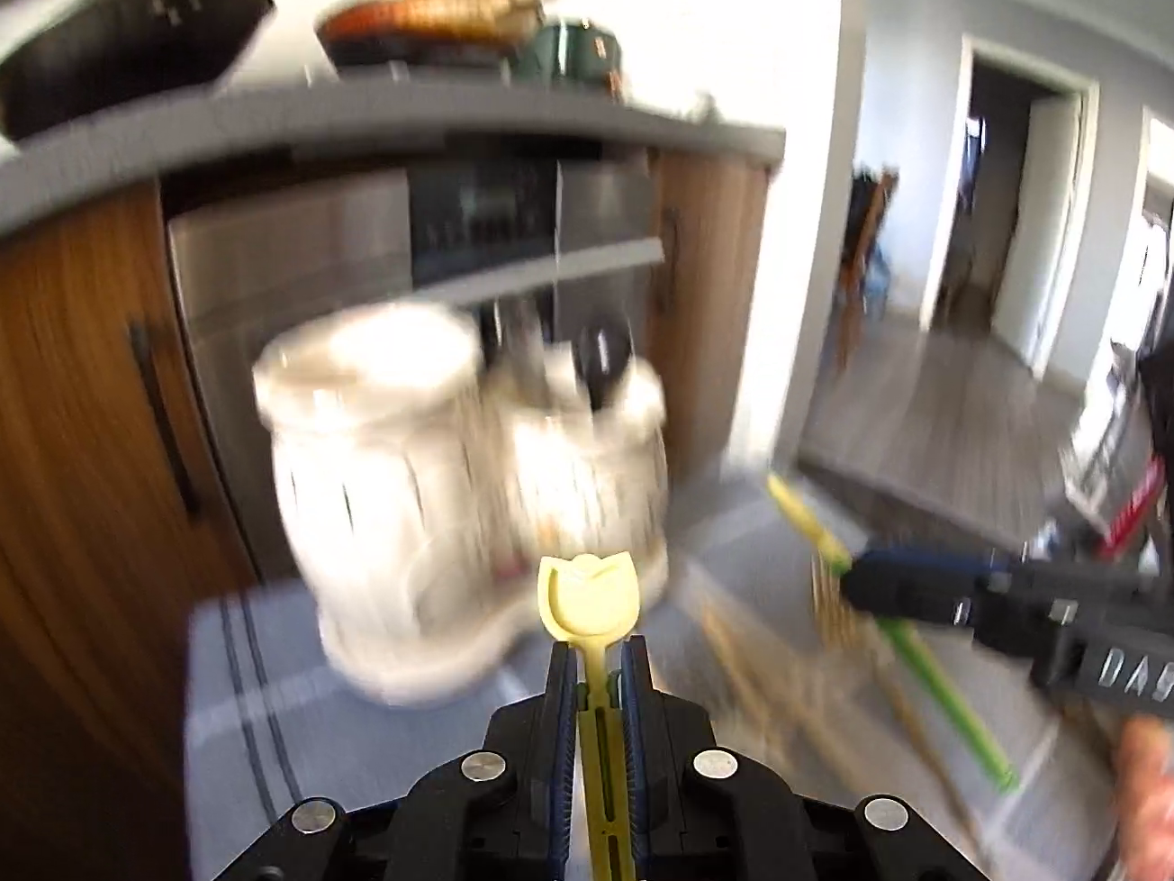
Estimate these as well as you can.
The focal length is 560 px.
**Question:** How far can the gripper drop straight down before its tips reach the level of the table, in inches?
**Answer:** 4.5 inches

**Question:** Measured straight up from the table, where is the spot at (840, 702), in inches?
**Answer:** 0.0 inches

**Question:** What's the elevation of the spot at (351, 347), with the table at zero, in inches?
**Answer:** 5.8 inches

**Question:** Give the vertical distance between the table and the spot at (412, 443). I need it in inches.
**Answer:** 5.3 inches

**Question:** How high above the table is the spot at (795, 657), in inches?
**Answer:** 0.0 inches

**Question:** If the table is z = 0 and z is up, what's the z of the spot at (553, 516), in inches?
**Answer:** 3.4 inches

